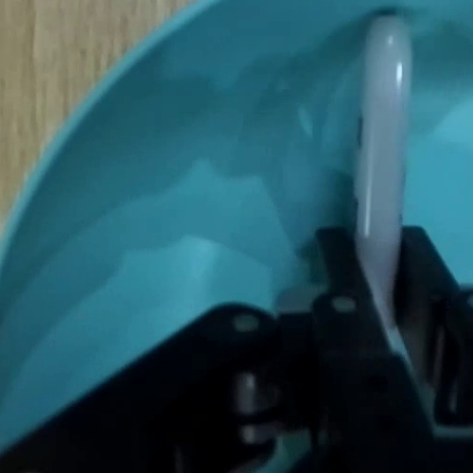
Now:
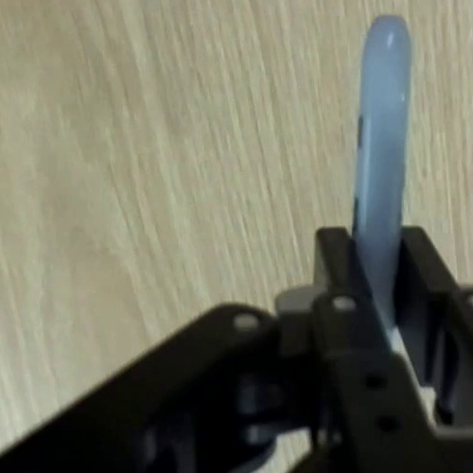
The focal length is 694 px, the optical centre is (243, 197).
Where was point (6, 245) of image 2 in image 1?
out of view
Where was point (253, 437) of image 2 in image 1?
on the gripper
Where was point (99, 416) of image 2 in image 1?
on the gripper
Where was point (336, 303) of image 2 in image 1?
on the gripper
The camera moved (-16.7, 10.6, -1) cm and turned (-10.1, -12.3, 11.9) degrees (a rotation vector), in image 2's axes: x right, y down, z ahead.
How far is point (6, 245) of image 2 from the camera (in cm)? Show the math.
Same point in image 1: out of view, so can't triangulate
Depth ≈ 27.5 cm
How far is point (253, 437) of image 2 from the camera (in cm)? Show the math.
Same point in image 1: it moves with the camera, so can't triangulate
Depth ≈ 12.2 cm
